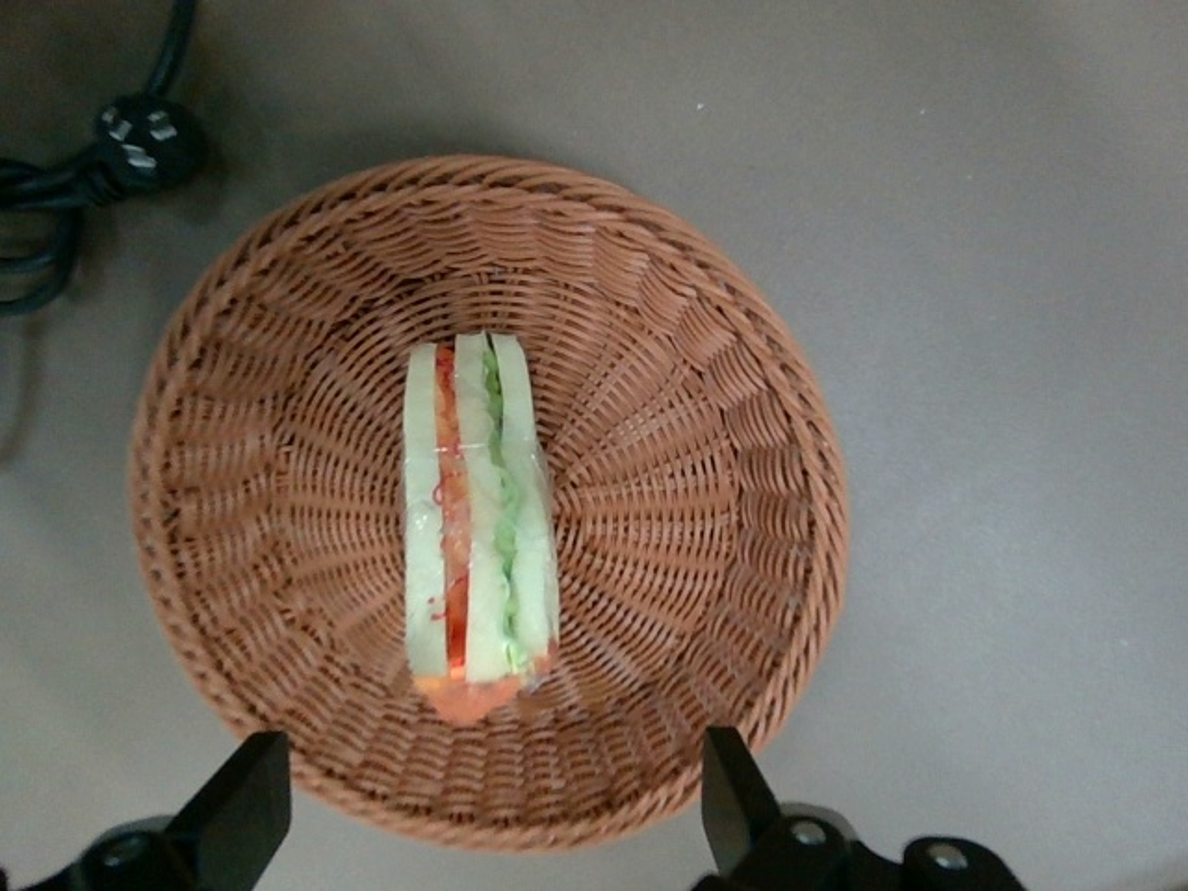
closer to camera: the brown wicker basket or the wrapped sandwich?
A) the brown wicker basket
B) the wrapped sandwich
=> B
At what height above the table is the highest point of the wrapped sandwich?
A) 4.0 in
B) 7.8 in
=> A
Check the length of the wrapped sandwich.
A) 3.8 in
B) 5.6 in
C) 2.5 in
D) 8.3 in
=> B
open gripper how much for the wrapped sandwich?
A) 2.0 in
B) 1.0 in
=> A
